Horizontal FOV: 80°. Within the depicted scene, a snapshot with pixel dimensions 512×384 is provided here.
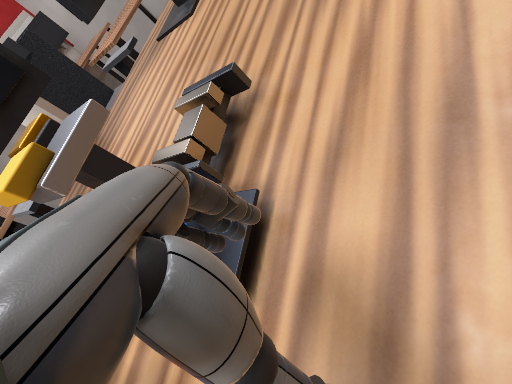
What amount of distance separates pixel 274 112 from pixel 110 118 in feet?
2.607

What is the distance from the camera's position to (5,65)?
0.671m

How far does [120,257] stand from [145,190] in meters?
0.030

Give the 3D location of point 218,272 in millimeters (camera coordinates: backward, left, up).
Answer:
(-86, 11, -23)

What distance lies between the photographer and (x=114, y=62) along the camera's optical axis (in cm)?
181.0

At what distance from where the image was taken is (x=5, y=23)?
2.845 m

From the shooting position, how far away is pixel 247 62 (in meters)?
0.564

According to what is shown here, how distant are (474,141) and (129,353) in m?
0.447

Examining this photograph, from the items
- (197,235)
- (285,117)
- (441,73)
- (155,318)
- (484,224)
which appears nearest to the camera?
(155,318)

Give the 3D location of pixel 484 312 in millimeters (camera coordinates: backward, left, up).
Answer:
(-191, -144, -76)

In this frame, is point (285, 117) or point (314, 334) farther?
point (285, 117)

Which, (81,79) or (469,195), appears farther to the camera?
(81,79)

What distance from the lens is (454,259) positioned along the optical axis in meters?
0.214

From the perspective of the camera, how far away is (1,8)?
9.303 ft

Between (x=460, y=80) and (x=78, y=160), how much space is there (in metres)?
0.331

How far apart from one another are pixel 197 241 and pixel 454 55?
297mm

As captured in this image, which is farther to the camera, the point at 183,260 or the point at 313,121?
the point at 313,121

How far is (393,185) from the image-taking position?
10.59 inches

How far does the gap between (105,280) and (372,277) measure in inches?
8.87

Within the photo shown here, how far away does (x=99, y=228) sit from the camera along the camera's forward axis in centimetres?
7.2

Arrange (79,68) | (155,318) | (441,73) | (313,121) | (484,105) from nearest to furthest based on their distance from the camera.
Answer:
(155,318), (484,105), (441,73), (313,121), (79,68)

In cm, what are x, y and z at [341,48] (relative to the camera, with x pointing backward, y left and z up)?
(-40.6, -11.5, 19.2)

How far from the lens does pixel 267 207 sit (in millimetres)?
356
